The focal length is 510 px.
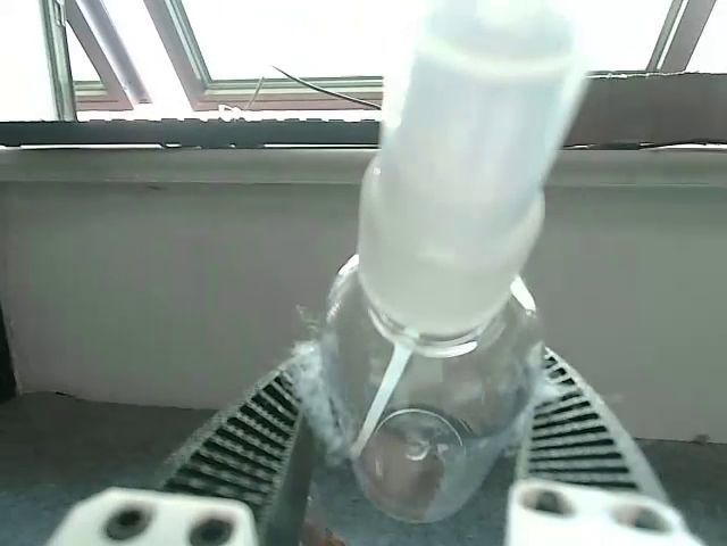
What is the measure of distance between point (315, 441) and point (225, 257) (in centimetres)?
42.0

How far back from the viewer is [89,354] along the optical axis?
56.7cm

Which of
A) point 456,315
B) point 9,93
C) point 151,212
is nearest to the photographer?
point 456,315

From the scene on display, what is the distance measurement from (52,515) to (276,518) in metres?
0.420

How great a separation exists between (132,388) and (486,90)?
59.2 centimetres

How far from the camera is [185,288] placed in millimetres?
526

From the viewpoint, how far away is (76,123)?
0.454 metres

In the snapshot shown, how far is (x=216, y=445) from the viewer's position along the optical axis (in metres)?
0.095

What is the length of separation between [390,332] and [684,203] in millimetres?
421

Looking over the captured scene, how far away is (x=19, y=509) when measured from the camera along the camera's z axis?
1.351 feet

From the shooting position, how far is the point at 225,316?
52.7 centimetres

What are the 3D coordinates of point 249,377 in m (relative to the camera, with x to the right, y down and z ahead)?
(-0.119, 0.110, 0.538)

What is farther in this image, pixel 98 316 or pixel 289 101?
pixel 289 101

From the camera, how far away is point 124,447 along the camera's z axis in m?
0.492

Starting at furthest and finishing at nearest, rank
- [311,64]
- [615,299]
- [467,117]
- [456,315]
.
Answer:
[311,64] > [615,299] > [456,315] > [467,117]

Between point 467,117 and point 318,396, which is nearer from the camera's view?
point 467,117

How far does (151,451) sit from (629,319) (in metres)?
0.454

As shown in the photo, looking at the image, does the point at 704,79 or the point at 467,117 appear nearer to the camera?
the point at 467,117

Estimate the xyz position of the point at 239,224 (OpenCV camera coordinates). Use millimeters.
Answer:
(-120, -46, 499)

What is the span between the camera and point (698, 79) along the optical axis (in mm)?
360

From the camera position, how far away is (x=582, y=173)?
398 mm

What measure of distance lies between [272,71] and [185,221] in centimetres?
46.6

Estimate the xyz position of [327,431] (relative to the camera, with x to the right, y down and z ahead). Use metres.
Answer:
(-0.008, 0.036, 0.115)
